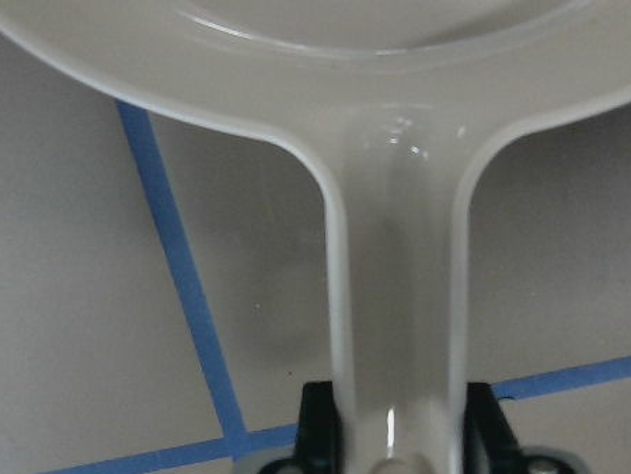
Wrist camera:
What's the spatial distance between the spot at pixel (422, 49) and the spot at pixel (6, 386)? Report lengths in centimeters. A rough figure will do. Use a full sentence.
The actual distance between the spot at pixel (422, 49) and the spot at pixel (6, 386) is close to 21 cm.
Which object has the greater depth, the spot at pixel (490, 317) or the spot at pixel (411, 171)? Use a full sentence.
Between the spot at pixel (490, 317) and the spot at pixel (411, 171), the greater distance from the camera belongs to the spot at pixel (490, 317).
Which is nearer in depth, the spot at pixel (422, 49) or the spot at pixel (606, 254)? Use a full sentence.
Of the spot at pixel (422, 49) and the spot at pixel (606, 254), the shallower in depth is the spot at pixel (422, 49).
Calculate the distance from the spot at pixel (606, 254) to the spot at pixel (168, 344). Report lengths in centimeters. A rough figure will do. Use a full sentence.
The actual distance between the spot at pixel (606, 254) and the spot at pixel (168, 344) is close to 17 cm.
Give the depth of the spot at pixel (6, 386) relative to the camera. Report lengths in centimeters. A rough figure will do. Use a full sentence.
Looking through the camera, the spot at pixel (6, 386) is about 27 cm away.
